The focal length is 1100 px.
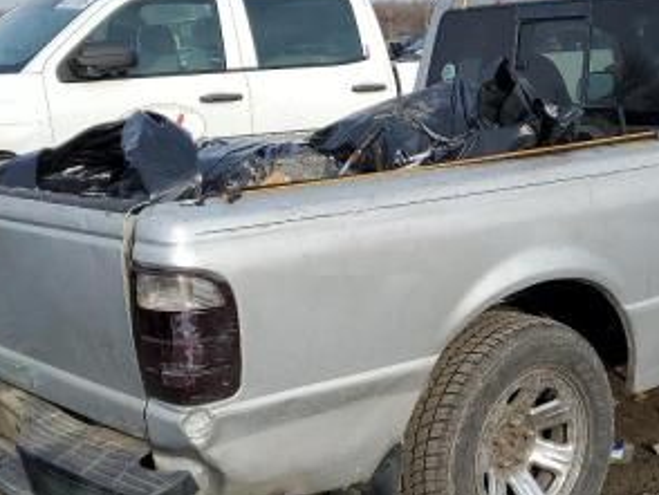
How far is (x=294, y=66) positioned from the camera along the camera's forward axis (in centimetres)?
772

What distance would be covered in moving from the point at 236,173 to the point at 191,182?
0.58 metres

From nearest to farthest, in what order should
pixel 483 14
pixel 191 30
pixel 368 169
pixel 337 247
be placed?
pixel 337 247, pixel 368 169, pixel 483 14, pixel 191 30

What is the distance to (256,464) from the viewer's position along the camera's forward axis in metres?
2.91

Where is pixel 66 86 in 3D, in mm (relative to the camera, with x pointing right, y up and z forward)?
(-1539, 955, 6817)

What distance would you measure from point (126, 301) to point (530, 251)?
3.94ft

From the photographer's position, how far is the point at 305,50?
7.86 m

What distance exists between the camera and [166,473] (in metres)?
2.90

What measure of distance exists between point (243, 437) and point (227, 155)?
1.55 metres

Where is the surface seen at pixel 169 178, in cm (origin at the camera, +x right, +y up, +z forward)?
(-45, 20, 325)

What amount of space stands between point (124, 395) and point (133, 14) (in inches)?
182

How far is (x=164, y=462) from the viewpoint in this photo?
2.92m

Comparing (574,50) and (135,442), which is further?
(574,50)

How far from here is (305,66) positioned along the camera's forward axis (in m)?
7.78

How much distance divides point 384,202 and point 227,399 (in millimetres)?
672

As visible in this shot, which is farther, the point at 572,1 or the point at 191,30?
the point at 191,30

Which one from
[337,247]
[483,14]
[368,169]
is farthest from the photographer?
[483,14]

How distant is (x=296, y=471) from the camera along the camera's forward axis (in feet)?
9.82

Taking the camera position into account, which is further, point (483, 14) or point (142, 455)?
point (483, 14)

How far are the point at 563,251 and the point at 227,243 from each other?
1.15 metres

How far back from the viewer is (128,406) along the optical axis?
296 cm

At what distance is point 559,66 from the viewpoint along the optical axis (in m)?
4.59

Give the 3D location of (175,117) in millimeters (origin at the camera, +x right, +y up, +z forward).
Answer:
(-951, 818, 7152)
